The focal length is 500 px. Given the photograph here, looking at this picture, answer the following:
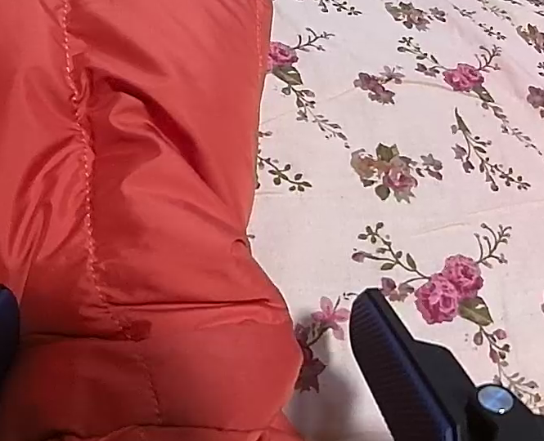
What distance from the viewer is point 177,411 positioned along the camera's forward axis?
8.9 centimetres

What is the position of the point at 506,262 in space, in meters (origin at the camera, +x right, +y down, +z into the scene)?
(0.086, 0.017, 0.170)

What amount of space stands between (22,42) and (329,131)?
0.118 metres

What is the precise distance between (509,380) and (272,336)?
8.7cm

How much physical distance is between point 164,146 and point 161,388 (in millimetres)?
56

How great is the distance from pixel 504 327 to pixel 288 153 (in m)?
0.098

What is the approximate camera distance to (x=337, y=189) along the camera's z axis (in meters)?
0.176

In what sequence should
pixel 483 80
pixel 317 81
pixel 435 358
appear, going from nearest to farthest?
pixel 435 358 < pixel 317 81 < pixel 483 80

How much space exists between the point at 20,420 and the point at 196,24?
0.113 metres

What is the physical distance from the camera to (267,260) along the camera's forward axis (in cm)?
15.2

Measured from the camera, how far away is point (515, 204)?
189 millimetres

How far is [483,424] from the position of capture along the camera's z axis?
73mm

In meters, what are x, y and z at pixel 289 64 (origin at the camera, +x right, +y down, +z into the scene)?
(0.009, -0.067, 0.210)

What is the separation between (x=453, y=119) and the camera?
0.692 ft

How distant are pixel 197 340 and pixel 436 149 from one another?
13.9cm

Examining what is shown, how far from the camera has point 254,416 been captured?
94 millimetres

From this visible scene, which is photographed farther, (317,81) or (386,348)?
(317,81)

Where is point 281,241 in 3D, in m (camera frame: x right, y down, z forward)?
(0.003, 0.006, 0.157)

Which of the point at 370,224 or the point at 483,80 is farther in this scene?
the point at 483,80

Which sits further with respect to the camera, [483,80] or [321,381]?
[483,80]

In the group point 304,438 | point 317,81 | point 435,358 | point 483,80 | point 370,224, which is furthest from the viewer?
point 483,80

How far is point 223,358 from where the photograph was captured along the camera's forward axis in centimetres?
9.7

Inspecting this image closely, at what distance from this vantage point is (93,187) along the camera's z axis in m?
0.110
